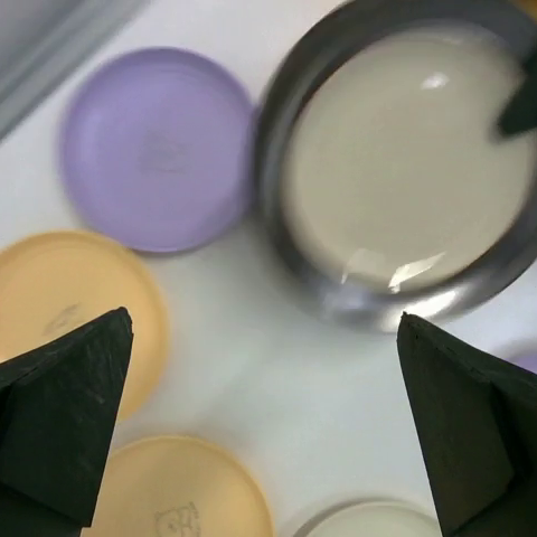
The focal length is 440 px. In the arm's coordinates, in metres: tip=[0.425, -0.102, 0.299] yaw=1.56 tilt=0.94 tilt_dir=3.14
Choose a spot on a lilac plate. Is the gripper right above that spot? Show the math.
Lilac plate: pixel (156, 140)
Where the gripper would land: (284, 308)
Gap right in the image ≈ -0.127 m
Gap up in the image ≈ 0.170 m
Image right, in the arm's axes = (cos(yaw), sin(yaw)) = (cos(1.56), sin(1.56)) = (0.011, 1.000)
Image up, in the arm's axes = (-sin(yaw), cos(yaw)) = (-1.000, 0.011)
Move = gap right × image right + gap up × image up = -0.127 × (0.011, 1.000) + 0.170 × (-1.000, 0.011) = (-0.171, -0.125) m
New position = tip + move = (0.425, -0.102) + (-0.171, -0.125) = (0.254, -0.227) m
Length of the move = √((-0.171)² + (-0.125)²) = 0.212 m
Lined up (within 0.02 m)? 0.212 ≥ 0.02, so no
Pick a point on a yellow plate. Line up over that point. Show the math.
Yellow plate: pixel (52, 282)
Where the gripper would land: (284, 308)
Gap right in the image ≈ -0.229 m
Gap up in the image ≈ 0.028 m
Image right, in the arm's axes = (cos(yaw), sin(yaw)) = (cos(1.56), sin(1.56)) = (0.011, 1.000)
Image up, in the arm's axes = (-sin(yaw), cos(yaw)) = (-1.000, 0.011)
Move = gap right × image right + gap up × image up = -0.229 × (0.011, 1.000) + 0.028 × (-1.000, 0.011) = (-0.031, -0.229) m
New position = tip + move = (0.425, -0.102) + (-0.031, -0.229) = (0.394, -0.331) m
Length of the move = √((-0.031)² + (-0.229)²) = 0.231 m
Already lined up (within 0.02 m)? 0.231 ≥ 0.02, so no
